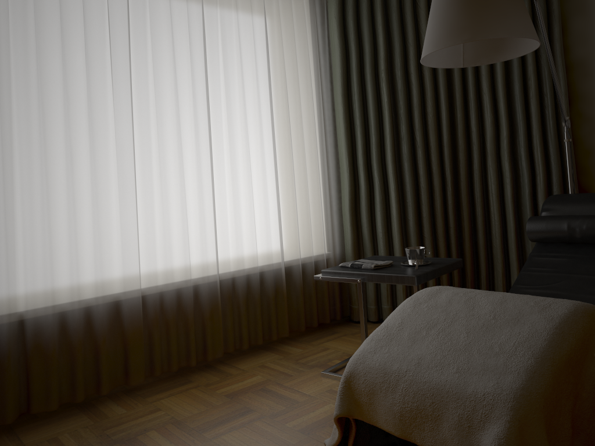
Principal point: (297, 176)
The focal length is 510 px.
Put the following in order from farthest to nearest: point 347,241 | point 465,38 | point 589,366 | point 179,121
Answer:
point 347,241, point 179,121, point 465,38, point 589,366

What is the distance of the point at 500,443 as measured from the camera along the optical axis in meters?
1.25

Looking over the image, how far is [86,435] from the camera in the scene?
2.06m

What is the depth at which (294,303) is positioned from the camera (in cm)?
321

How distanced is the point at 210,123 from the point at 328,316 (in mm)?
1465

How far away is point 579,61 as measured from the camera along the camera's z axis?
3.47 metres

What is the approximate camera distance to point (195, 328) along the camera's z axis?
275 cm

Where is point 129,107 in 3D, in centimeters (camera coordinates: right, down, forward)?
(-84, -34, 256)

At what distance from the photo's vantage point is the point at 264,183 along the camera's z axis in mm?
3065

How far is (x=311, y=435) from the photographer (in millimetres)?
1928

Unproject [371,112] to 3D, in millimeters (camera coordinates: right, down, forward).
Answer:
(488, -425, 3410)

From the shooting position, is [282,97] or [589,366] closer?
[589,366]

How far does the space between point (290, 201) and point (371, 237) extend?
618 millimetres

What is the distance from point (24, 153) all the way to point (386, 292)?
2.27 metres

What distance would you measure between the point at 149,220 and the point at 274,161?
2.87 ft

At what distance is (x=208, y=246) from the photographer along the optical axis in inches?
110

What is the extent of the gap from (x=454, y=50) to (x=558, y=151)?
1.52 meters

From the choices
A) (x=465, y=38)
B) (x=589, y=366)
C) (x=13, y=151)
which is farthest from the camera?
(x=13, y=151)

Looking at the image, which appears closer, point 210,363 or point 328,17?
point 210,363

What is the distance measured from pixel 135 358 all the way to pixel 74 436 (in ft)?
1.55

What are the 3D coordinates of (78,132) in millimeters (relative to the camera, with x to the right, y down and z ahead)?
(-1034, -211, 2419)

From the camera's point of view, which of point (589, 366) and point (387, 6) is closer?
point (589, 366)

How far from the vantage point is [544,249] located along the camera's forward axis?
2547 mm
